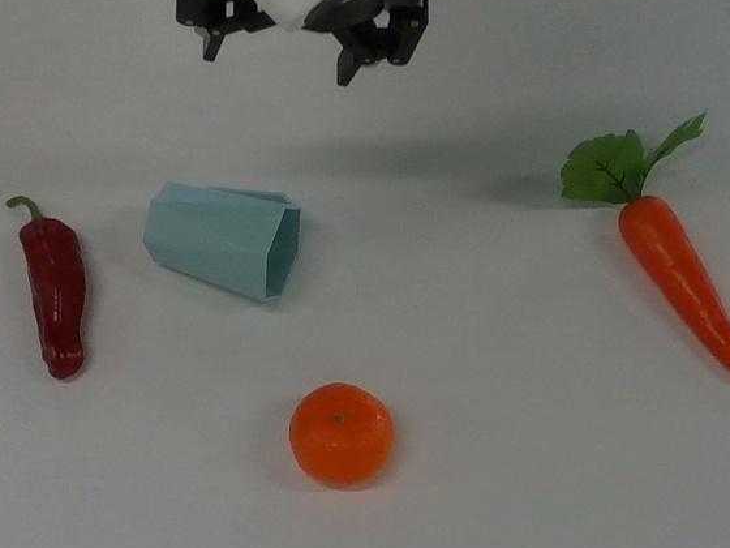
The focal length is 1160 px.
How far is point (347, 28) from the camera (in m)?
0.72
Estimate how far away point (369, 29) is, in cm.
76.2
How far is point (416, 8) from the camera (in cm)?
71.4
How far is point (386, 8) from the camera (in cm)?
71.7
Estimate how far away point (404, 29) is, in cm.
72.7
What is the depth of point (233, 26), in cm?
72.5
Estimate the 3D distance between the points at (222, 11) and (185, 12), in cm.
2.9
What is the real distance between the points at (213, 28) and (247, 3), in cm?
2.7
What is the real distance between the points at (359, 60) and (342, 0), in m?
0.12
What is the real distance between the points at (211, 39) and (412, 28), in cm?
13.0
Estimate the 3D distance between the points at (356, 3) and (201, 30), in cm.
13.9
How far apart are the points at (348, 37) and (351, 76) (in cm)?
6.2
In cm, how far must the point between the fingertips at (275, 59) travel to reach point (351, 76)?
5.3
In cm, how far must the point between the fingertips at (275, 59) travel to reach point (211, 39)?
5.8
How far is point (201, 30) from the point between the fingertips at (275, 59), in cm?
6.1
